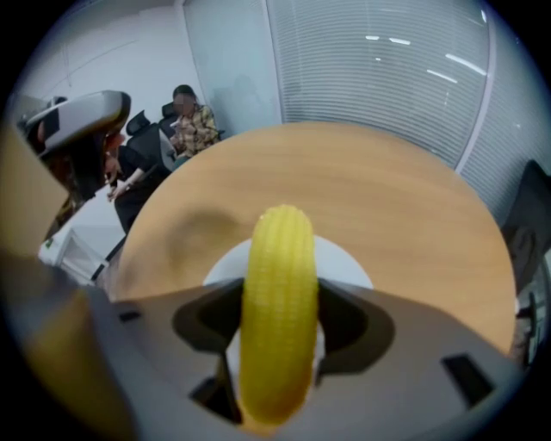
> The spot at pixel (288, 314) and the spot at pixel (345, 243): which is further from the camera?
Farther: the spot at pixel (345, 243)
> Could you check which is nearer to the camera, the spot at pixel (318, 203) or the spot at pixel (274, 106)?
It's the spot at pixel (318, 203).
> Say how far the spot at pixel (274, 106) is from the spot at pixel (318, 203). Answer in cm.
97.2 centimetres
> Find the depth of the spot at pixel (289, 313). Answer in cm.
6.7 centimetres or so.
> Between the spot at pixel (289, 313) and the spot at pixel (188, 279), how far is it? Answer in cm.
Best guess: 11.9 centimetres.
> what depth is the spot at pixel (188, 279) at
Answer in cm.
Maybe 11.9 centimetres.
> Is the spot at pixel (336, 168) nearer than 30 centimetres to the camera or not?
Yes
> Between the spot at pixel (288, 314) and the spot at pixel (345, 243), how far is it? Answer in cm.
I get 9.6 centimetres.
